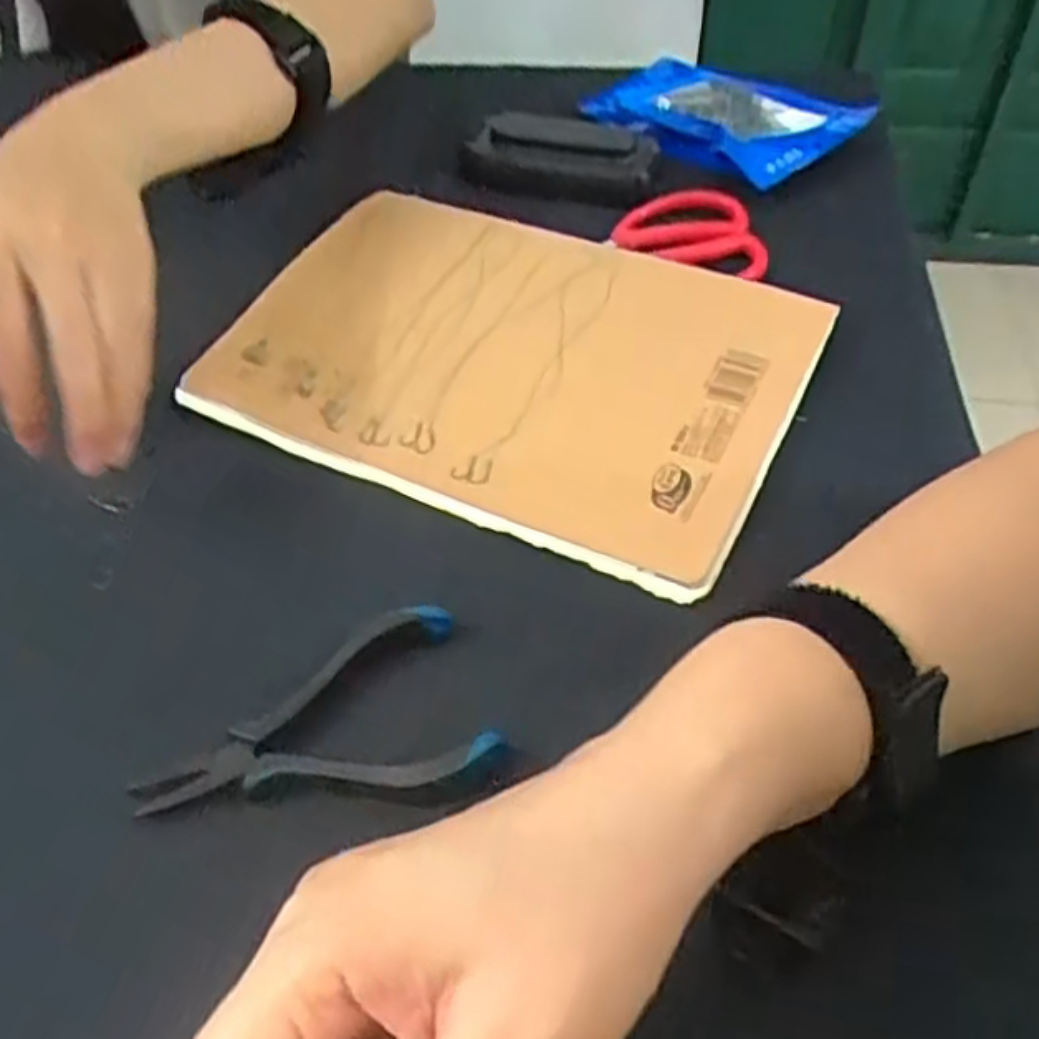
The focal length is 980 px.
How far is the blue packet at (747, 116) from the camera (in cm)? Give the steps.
Edge pixels: (579, 107), (877, 113)
True span across the line of sight ≈ 18.4 cm
Span in pixels = sqrt((877 - 579)^2 + (113 - 107)^2) = 298 px
Distance = focal length * true span / span in pixels = 980 * 18.4 / 298 = 60.5 cm
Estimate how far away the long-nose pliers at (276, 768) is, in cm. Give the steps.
Edge pixels: (128, 789), (505, 756)
True span across the line of sight ≈ 12.9 cm
Span in pixels = sqrt((505 - 128)^2 + (789 - 756)^2) = 378 px
Distance = focal length * true span / span in pixels = 980 * 12.9 / 378 = 33.4 cm
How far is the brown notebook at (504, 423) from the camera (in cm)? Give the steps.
Edge pixels: (263, 290), (763, 485)
True span across the line of sight ≈ 25.3 cm
Span in pixels = sqrt((763 - 263)^2 + (485 - 290)^2) = 537 px
Distance = focal length * true span / span in pixels = 980 * 25.3 / 537 = 46.2 cm
